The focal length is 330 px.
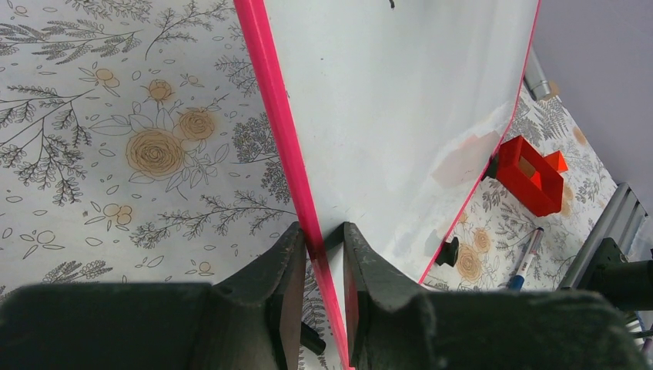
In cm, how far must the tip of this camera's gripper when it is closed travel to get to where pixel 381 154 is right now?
4.5

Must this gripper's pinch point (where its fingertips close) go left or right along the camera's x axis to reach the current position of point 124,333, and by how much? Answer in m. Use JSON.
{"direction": "left", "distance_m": 0.017}

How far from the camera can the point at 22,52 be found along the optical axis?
227 mm

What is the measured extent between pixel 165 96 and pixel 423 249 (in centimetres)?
25.0

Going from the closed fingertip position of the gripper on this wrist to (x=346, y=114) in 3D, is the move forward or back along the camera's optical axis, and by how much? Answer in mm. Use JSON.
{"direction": "back", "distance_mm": 28}

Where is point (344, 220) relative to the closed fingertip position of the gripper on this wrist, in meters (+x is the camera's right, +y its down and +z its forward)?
(0.009, -0.005, -0.004)

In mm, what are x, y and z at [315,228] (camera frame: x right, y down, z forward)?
(-5, 15, 127)

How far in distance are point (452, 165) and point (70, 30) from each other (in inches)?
12.45

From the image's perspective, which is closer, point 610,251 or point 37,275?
point 37,275

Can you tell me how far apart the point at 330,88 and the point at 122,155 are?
0.20 meters

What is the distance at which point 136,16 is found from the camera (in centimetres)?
27.8

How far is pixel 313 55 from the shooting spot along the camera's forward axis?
9.8 cm

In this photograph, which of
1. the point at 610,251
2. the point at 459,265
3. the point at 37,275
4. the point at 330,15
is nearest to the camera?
the point at 330,15

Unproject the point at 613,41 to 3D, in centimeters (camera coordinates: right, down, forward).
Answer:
(51.4, -26.5, 59.0)

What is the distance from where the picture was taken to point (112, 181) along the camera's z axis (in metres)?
0.23

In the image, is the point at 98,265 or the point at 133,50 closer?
the point at 98,265

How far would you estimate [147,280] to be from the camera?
0.22m

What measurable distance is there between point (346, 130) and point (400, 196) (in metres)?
0.08

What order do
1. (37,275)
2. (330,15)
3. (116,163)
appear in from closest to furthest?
(330,15)
(37,275)
(116,163)

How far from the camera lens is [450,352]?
0.03 metres

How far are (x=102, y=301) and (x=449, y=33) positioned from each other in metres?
0.20

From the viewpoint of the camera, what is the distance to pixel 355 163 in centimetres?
13.8

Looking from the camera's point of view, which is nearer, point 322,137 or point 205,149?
point 322,137

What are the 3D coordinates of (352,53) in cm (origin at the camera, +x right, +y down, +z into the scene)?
(0.8, -4.6, 11.3)

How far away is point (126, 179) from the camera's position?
23.1 cm

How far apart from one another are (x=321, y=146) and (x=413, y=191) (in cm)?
11.4

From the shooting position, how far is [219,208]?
0.26m
